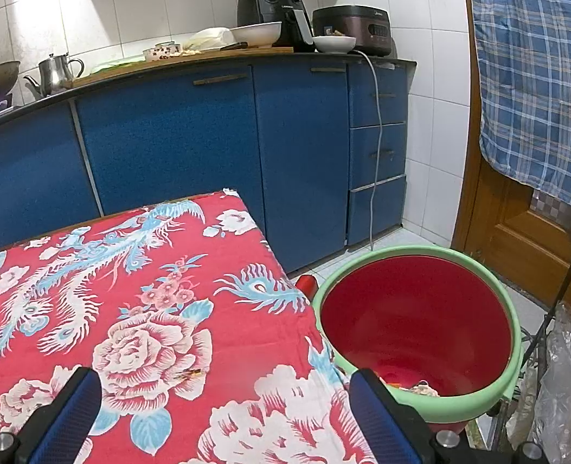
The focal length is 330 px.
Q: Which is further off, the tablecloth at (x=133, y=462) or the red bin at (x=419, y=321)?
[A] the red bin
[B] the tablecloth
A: A
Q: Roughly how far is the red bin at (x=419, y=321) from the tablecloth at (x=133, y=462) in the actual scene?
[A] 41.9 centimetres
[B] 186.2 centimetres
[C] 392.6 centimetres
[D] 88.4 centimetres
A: A
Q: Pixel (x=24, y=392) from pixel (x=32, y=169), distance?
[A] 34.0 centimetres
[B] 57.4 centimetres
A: B
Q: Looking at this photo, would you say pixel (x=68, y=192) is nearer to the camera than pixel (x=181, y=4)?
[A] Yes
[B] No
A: A
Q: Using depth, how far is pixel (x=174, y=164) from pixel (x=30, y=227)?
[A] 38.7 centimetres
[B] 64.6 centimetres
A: A
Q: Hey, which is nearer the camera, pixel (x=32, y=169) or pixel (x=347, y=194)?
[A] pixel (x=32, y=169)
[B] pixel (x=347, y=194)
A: A
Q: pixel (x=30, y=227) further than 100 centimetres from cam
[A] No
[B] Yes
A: A
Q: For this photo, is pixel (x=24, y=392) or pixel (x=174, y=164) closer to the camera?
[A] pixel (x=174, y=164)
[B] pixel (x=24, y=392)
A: B
